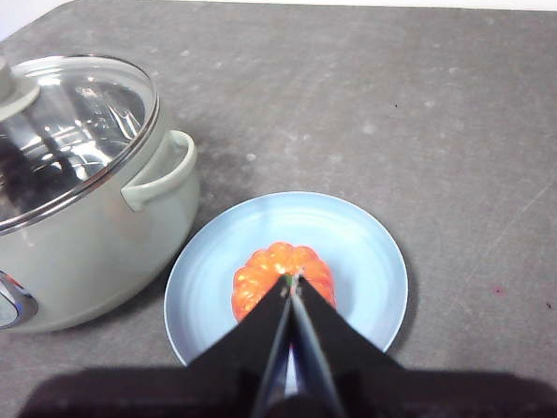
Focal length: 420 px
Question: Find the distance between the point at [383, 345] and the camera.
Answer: roughly 307 millimetres

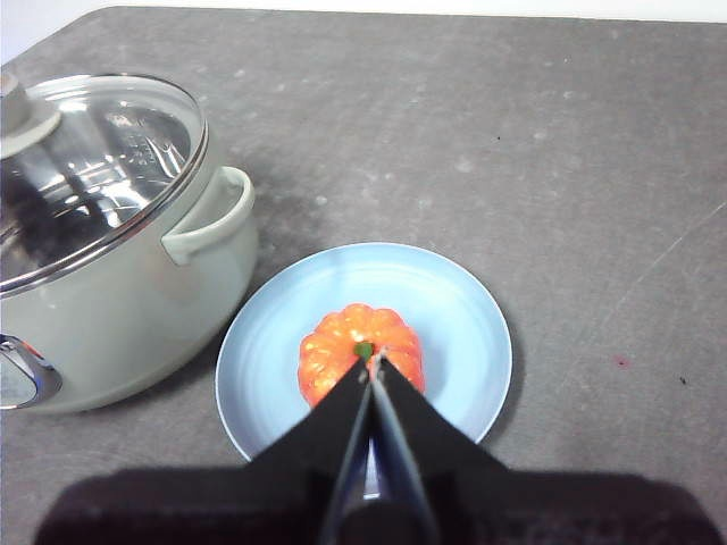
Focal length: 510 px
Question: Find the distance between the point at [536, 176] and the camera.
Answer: roughly 475 millimetres

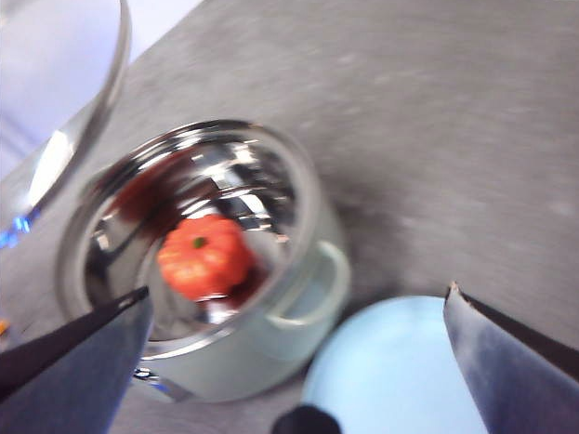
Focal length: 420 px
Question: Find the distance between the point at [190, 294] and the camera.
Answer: roughly 370 millimetres

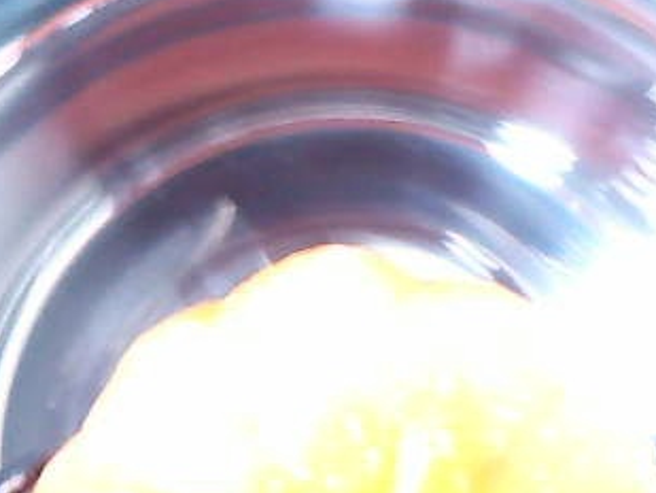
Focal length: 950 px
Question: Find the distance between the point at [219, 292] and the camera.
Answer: roughly 264 millimetres

